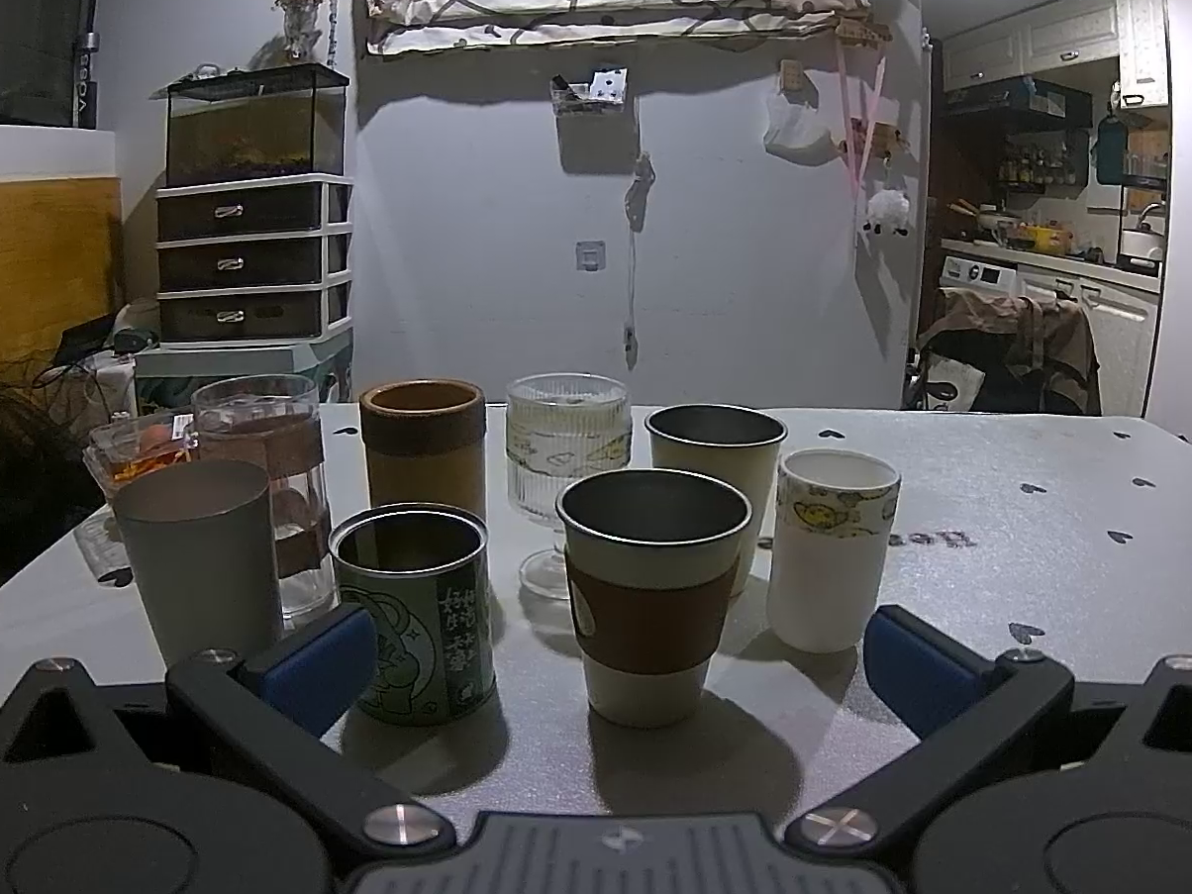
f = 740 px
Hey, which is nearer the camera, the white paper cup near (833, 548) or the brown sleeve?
The brown sleeve
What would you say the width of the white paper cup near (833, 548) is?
6.0 cm
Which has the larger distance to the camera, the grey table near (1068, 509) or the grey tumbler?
The grey table
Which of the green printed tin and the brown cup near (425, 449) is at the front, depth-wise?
The green printed tin
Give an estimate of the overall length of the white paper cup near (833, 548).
11.3 cm
